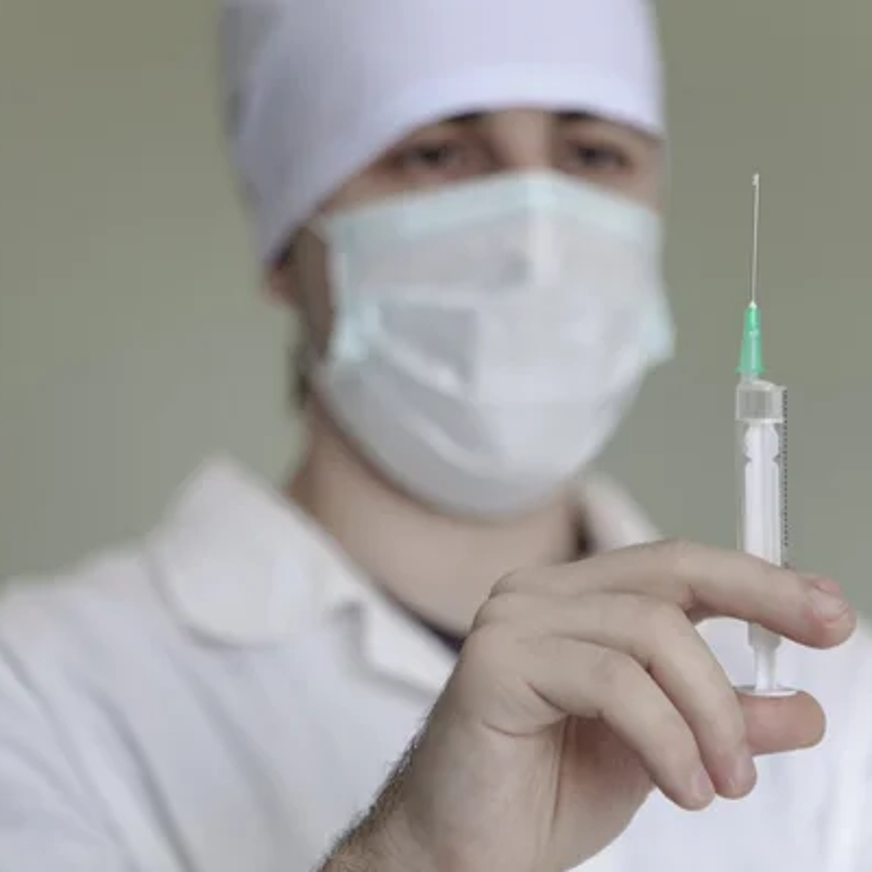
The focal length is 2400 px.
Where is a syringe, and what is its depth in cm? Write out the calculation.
Pixel: (759, 467)
Edge pixels: (755, 175), (768, 694)
Span in pixels = sqrt((768 - 755)^2 + (694 - 175)^2) = 519 px
True span: about 13.8 cm
Distance = focal length * true span / span in pixels = 2400 * 13.8 / 519 = 63.8 cm
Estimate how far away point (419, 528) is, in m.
0.885
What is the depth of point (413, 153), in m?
0.870
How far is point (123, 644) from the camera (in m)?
0.846
